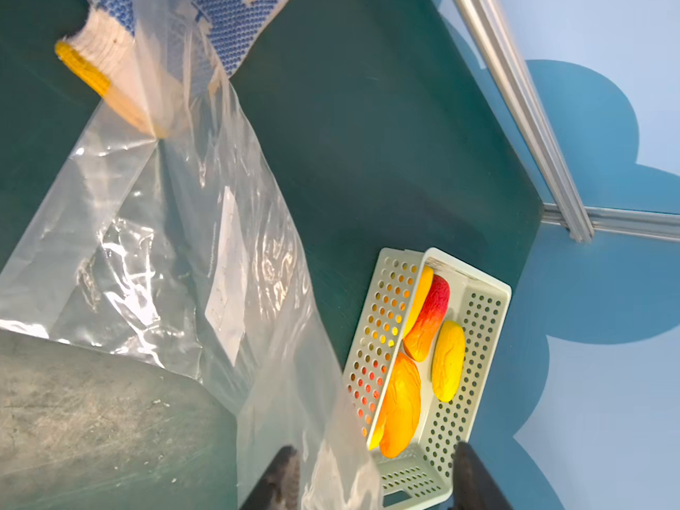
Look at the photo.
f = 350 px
If the bag at (x=155, y=269) were pushed a little toward the left edge of the frame, would it get farther from the centre?
Yes.

To slide the bag at (x=155, y=269) away from the centre of the photo, which side of it should you push on, left or right?
Right.

